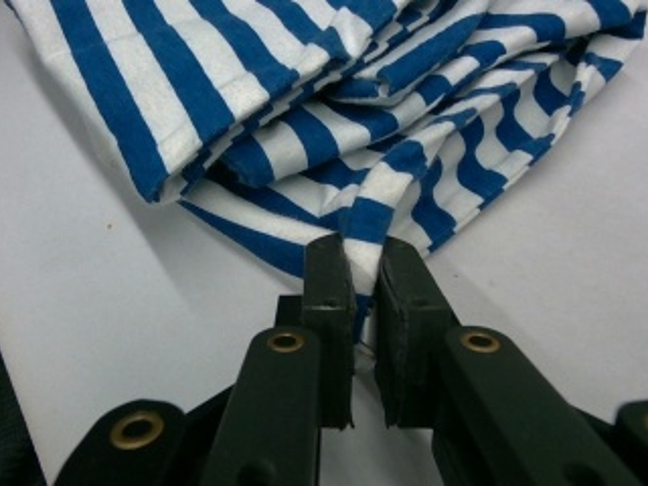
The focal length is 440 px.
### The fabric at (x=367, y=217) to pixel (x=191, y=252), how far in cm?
approx. 5.4cm

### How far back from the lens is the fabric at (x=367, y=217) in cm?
approx. 9.3cm

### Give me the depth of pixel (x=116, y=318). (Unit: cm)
approx. 11.4cm

